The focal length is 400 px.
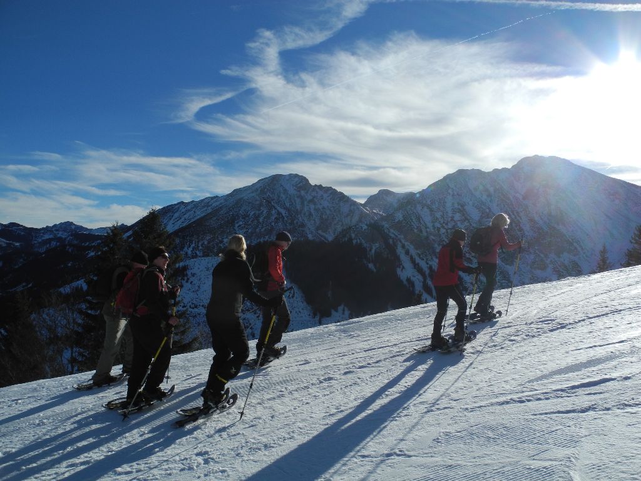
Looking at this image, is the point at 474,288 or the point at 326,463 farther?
the point at 474,288

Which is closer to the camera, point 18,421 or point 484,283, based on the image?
point 18,421

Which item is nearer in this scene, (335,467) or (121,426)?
(335,467)

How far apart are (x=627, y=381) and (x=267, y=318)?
5.37m

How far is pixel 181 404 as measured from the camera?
602 cm

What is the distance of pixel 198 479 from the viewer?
13.1 feet

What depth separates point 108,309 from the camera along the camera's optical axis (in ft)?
23.7

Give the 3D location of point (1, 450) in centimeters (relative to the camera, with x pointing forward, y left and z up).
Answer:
(510, 406, -268)

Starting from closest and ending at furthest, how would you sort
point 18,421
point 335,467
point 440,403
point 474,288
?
point 335,467
point 440,403
point 18,421
point 474,288

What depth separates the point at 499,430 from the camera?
404 cm

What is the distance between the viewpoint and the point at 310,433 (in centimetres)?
471

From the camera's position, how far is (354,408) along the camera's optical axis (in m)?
5.26

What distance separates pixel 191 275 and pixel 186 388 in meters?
69.1

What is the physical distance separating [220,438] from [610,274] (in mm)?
14303

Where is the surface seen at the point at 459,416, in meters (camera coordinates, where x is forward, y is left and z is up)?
(4.54, -1.57, -1.99)

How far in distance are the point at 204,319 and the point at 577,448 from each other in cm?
5926

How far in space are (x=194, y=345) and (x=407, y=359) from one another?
23141mm

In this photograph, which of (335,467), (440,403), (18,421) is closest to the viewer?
(335,467)

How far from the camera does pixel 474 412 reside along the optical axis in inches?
179

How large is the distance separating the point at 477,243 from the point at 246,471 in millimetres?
6788

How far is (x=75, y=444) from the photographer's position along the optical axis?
199 inches

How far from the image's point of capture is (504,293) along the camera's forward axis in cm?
1318

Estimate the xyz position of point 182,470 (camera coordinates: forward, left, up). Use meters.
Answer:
(4.18, 1.44, -2.40)
